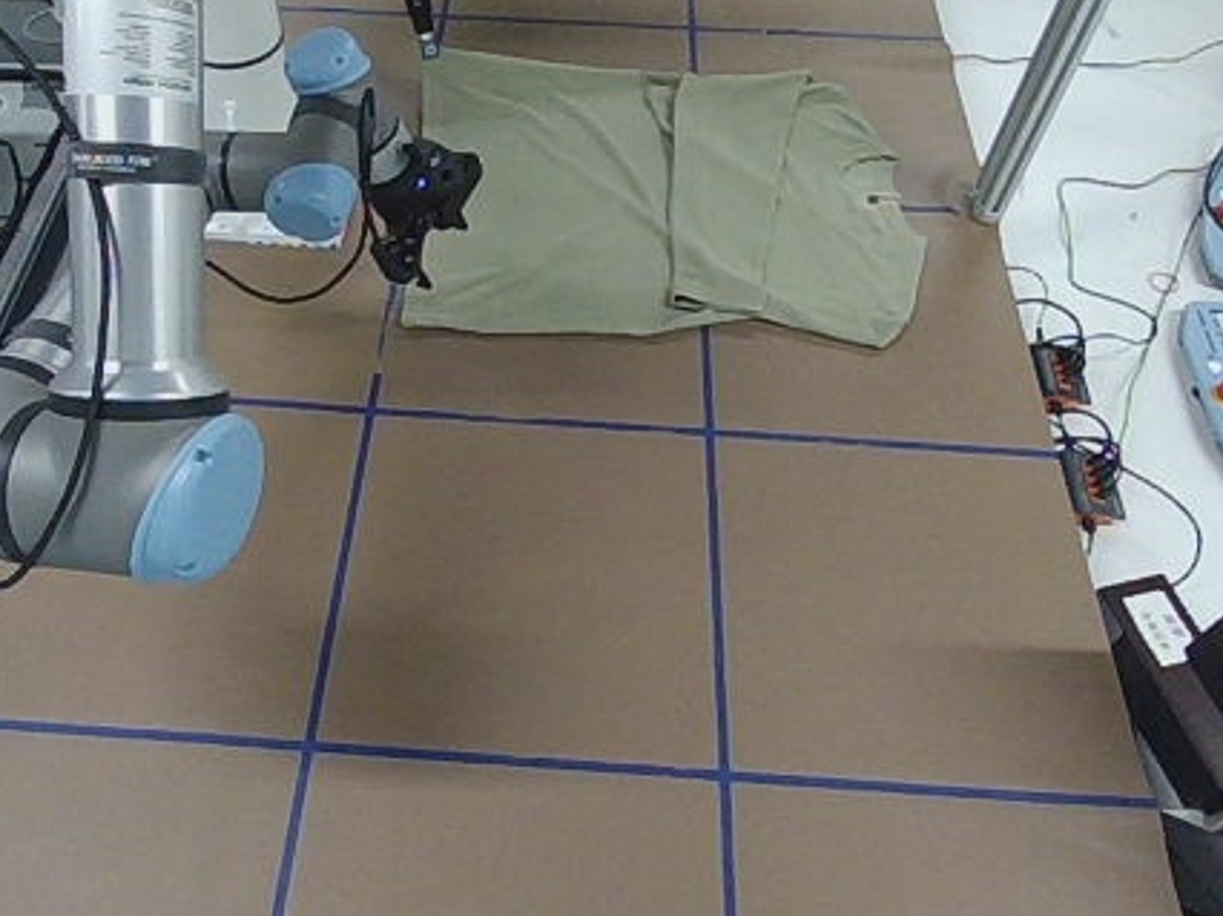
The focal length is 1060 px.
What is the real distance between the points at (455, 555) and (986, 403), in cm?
65.9
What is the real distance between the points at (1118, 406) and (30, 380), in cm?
129.7
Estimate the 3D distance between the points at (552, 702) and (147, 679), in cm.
40.5
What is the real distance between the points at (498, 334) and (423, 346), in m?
0.094
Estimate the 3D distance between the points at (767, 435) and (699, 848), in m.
0.479
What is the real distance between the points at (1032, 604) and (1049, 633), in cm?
3.5
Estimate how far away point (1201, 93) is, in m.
1.778
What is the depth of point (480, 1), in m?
1.729
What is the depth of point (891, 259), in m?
1.393
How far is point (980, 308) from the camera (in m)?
1.344
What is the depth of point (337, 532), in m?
1.156
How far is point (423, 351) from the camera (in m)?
1.304
